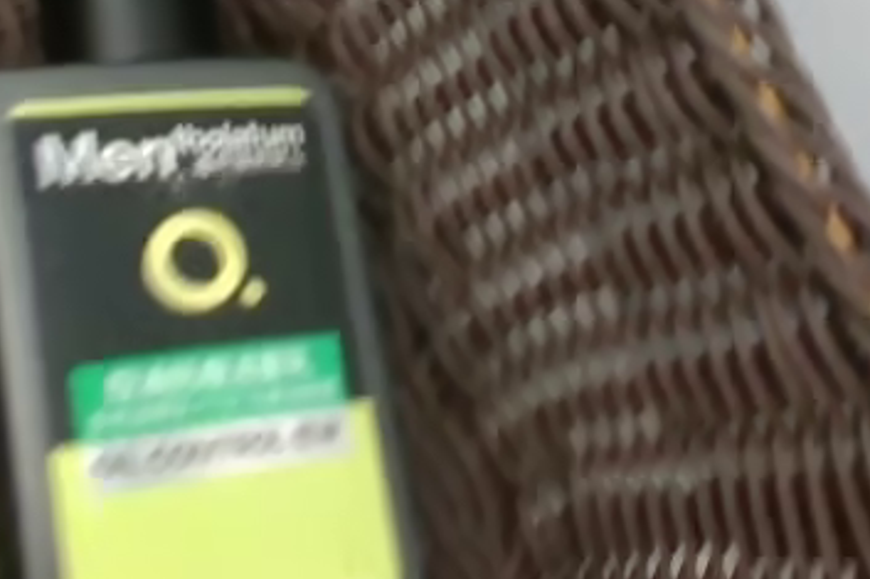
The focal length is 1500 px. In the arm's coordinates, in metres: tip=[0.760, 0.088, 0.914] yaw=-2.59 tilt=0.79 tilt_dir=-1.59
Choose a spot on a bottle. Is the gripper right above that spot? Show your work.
Bottle: at (193, 368)
Spot straight below the gripper: (33, 507)
Gap right in the picture ~ 0.022 m
Gap up in the picture ~ 0.021 m
Picture right, in the arm's axes = (cos(yaw), sin(yaw)) = (cos(-2.59), sin(-2.59)) = (-0.852, -0.524)
Picture up, in the arm's axes = (-sin(yaw), cos(yaw)) = (0.524, -0.852)
Move = gap right * picture right + gap up * picture up = 0.022 * (-0.852, -0.524) + 0.021 * (0.524, -0.852) = (-0.008, -0.029) m
Target = tip + move = (0.760, 0.088) + (-0.008, -0.029) = (0.752, 0.059) m
Length of the move = sqrt((-0.008)**2 + (-0.029)**2) = 0.030 m
Lined up (within 0.02 m)? 0.030 >= 0.02, so no
